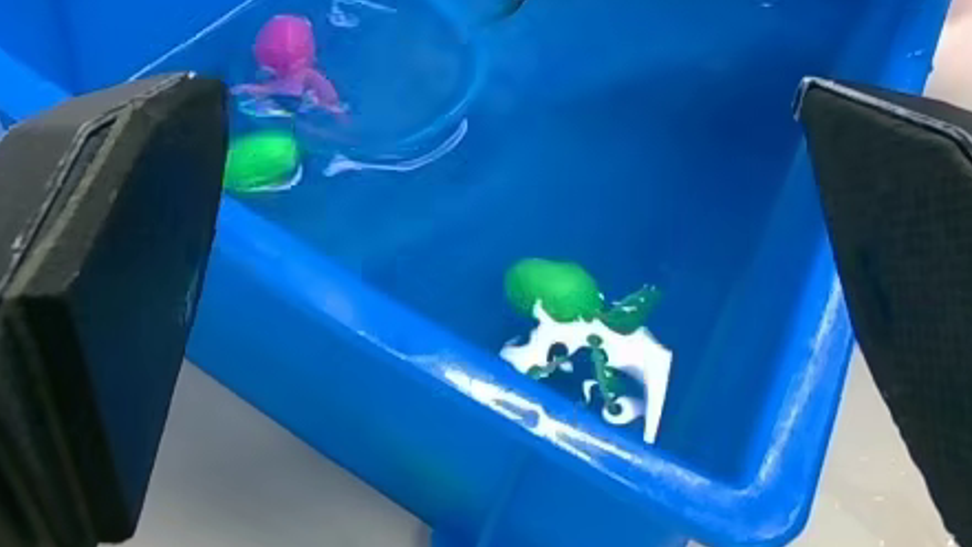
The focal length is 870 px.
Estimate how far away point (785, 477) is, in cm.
12.5
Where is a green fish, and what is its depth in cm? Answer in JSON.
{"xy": [263, 162], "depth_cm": 21.3}
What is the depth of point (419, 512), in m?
0.178
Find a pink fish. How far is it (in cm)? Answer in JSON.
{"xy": [287, 51], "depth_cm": 24.2}
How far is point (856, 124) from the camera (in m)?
0.086
